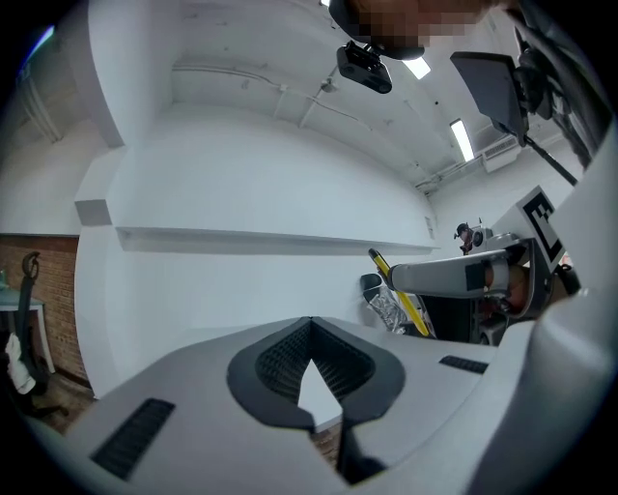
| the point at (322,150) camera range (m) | 1.77 |
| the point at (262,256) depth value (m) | 1.27 |
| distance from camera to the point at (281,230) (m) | 1.24 |
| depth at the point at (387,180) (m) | 2.37 |
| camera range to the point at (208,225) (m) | 0.98 |
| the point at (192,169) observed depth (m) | 1.00 |
